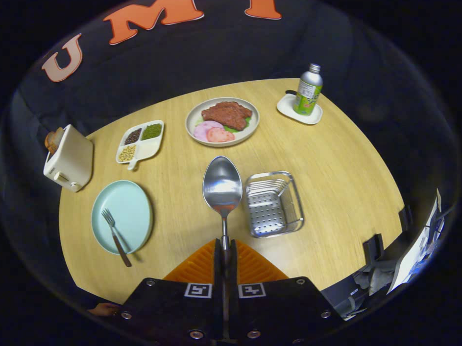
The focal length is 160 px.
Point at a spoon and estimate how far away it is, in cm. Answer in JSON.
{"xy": [223, 181], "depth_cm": 17.1}
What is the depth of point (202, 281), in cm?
7.5
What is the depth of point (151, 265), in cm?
28.1
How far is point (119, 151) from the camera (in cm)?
43.9
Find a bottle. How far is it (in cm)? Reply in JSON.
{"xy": [310, 85], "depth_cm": 30.7}
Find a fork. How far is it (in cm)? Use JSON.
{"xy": [107, 215], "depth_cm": 33.8}
